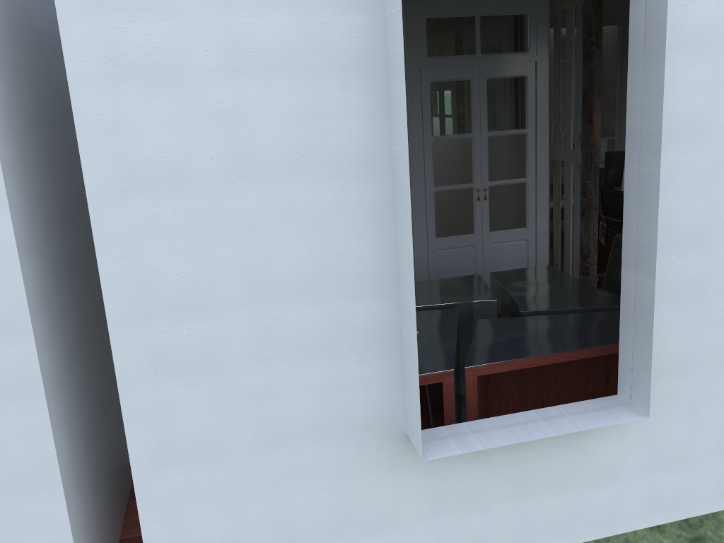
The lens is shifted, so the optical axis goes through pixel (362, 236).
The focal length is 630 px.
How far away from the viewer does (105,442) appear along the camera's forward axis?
2.95 meters

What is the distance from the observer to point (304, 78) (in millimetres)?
2126

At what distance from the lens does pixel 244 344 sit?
7.46ft

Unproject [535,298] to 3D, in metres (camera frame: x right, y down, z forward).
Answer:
(1.12, 0.40, 4.02)

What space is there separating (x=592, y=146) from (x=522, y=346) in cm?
266

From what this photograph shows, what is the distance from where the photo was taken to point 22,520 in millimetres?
2224

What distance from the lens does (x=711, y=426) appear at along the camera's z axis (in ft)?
9.33

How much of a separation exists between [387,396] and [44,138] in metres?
1.70

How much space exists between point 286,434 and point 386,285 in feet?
2.24

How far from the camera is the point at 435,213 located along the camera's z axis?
5429 millimetres

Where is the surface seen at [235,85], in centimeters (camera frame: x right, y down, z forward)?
(-42, -50, 208)

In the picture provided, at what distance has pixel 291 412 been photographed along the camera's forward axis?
93.3 inches

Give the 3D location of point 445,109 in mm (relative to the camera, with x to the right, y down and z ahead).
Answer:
(704, -1063, 5258)

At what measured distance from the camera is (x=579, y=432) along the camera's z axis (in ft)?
8.81

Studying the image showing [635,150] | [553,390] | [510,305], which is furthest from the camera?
[510,305]

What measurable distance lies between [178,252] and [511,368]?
5.96ft

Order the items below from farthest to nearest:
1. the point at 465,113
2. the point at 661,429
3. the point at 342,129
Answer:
1. the point at 465,113
2. the point at 661,429
3. the point at 342,129

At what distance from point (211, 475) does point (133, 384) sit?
1.52 feet

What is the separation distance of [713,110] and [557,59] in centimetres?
341

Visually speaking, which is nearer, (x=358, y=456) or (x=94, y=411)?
(x=358, y=456)

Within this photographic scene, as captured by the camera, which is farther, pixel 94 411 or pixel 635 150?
pixel 94 411

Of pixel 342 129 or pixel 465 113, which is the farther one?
pixel 465 113

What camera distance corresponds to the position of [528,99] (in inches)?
212
